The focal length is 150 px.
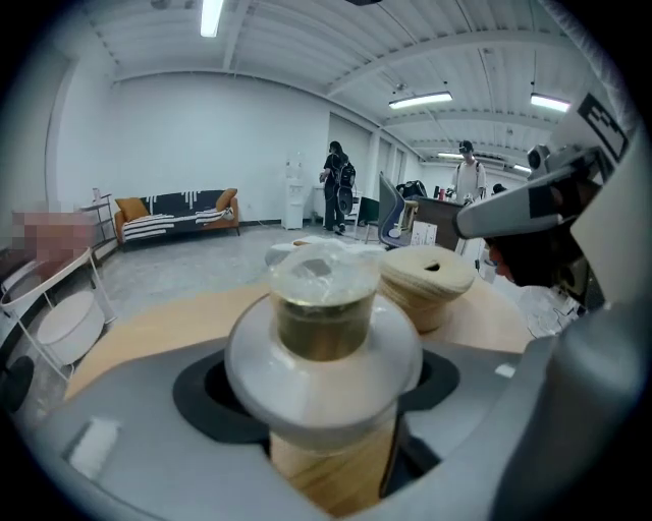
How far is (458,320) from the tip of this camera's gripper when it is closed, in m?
0.30

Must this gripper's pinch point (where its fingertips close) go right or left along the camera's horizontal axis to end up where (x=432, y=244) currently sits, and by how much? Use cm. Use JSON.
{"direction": "right", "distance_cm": 34.9}

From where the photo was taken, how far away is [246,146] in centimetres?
211.1

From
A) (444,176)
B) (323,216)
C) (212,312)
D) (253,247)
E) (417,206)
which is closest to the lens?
(212,312)

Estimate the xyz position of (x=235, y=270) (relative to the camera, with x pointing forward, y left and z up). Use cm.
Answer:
(124.8, 76.5, -11.6)

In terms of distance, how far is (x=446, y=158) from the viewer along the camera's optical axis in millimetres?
4047

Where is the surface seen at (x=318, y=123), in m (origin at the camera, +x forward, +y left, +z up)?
(2.607, 0.087, 2.798)

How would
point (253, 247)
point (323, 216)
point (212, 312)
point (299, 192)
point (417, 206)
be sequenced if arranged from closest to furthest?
point (212, 312) → point (417, 206) → point (253, 247) → point (299, 192) → point (323, 216)

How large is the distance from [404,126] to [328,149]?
248.5cm

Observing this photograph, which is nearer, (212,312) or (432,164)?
(212,312)

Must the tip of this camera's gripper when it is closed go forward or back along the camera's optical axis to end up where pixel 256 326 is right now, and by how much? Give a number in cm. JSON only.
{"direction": "back", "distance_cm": 3.3}

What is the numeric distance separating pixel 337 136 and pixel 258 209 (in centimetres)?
248.3

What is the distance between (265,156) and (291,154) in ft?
1.84

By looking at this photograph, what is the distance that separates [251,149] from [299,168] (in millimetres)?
933

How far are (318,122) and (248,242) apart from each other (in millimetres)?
2866

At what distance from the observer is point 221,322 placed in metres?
0.20

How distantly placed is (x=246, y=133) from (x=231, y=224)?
1643 mm

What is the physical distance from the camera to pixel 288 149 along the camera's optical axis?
253.7cm

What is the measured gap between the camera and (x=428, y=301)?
176 millimetres

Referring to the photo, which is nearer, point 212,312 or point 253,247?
point 212,312

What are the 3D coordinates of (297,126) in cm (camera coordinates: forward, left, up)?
(242.9, 47.6, 254.0)

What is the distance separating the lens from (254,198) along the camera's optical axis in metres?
2.56

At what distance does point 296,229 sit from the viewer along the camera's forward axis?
8.938 ft

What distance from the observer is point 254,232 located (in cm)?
232.8

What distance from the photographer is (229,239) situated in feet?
6.27

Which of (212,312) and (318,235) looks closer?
(212,312)

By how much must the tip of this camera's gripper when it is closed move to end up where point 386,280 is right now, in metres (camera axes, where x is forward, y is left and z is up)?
(0.110, -0.089, 0.018)
